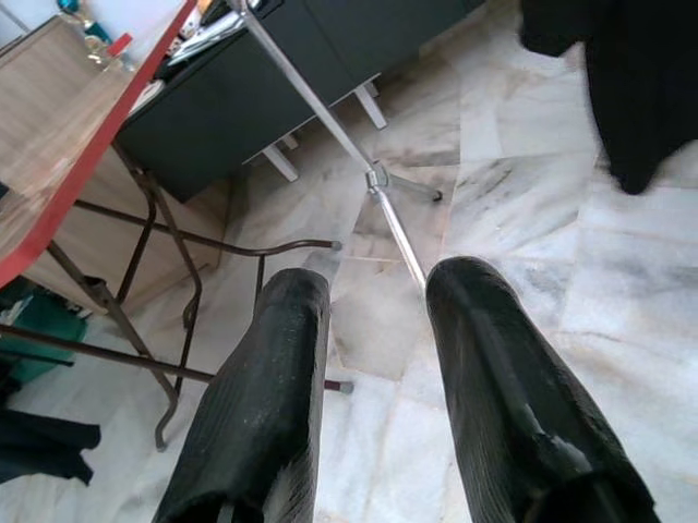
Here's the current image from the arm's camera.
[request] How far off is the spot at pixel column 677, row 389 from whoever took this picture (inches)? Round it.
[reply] 25 inches.
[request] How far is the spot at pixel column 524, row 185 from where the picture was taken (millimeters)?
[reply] 998 millimeters.
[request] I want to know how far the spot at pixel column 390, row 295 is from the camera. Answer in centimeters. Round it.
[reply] 103 centimeters.
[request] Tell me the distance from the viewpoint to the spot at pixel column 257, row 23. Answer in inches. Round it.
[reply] 25 inches.
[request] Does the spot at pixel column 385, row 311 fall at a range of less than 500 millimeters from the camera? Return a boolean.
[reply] False
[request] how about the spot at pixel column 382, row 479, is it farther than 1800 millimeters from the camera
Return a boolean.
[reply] False
